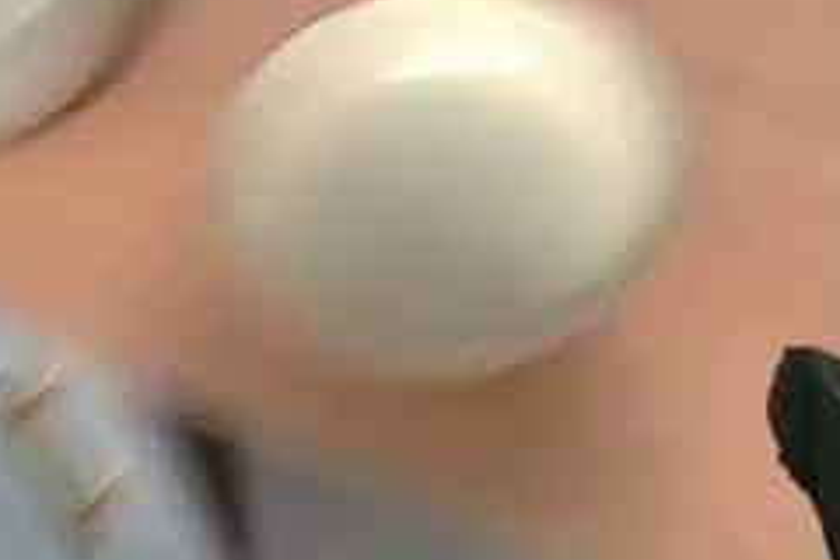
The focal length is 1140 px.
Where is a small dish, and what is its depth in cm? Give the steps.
Position in the image: (453, 145)
Endpoints: (229, 257), (678, 99)
Apparent size = √((678 − 229)² + (257 − 99)²) = 476 px
Physical size ≈ 14.4 cm
Distance = focal length × physical size ÷ apparent size = 1140 × 14.4 ÷ 476 = 34.5 cm
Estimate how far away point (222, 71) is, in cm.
38.0
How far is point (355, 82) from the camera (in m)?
0.365
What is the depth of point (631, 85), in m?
0.345
